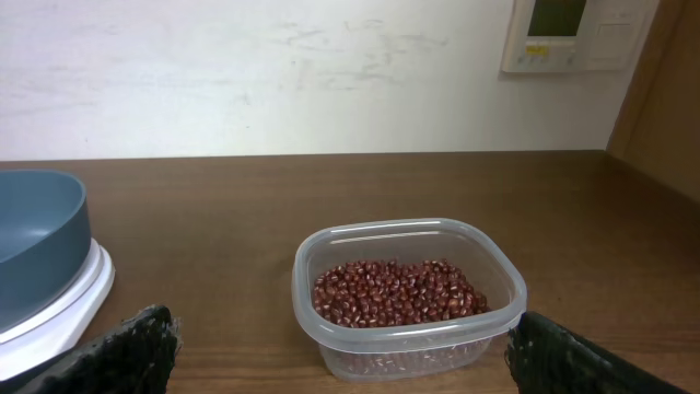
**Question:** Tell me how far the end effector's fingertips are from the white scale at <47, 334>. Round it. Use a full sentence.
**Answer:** The straight-line distance between the gripper tips and the white scale at <47, 334> is 0.29 m.

